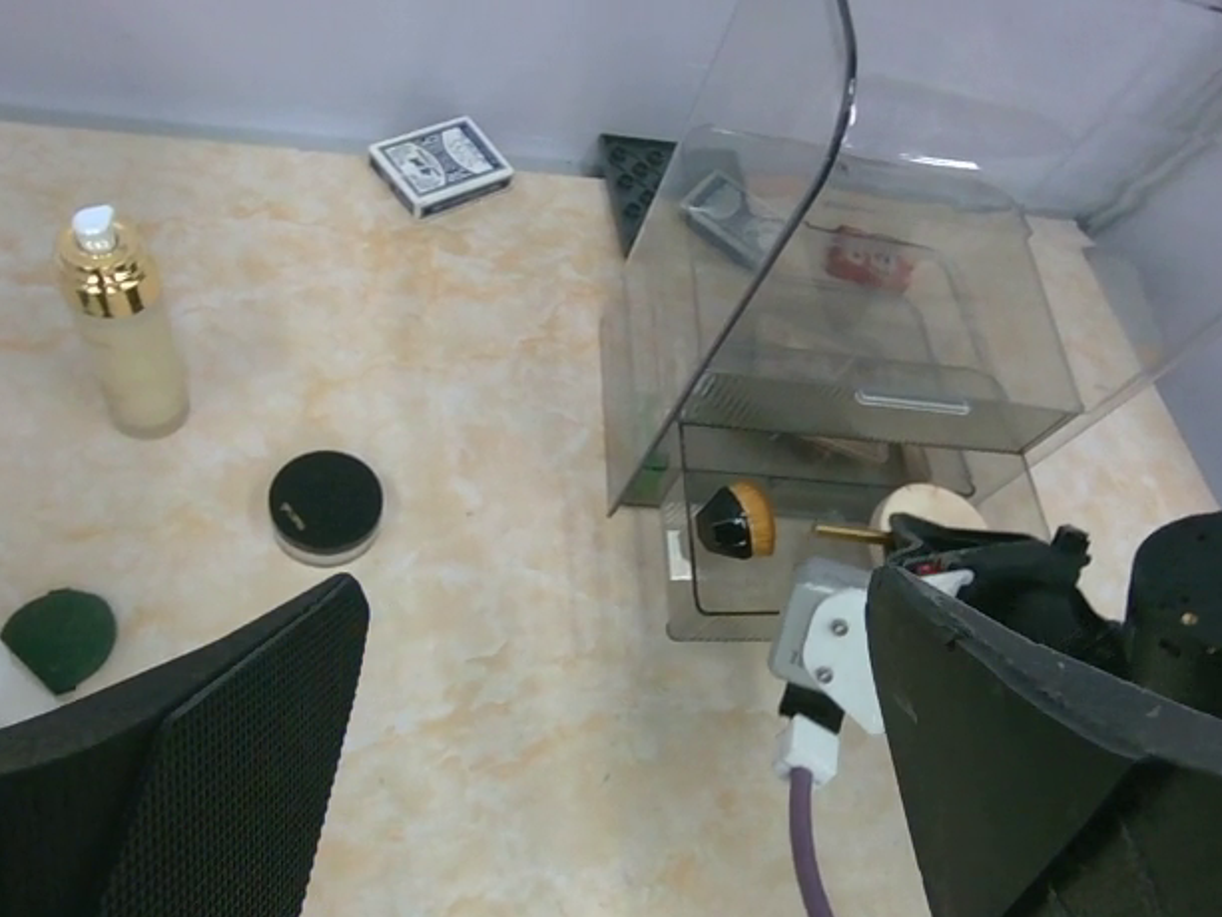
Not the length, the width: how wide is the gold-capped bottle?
41 millimeters
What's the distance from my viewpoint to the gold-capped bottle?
416 millimeters
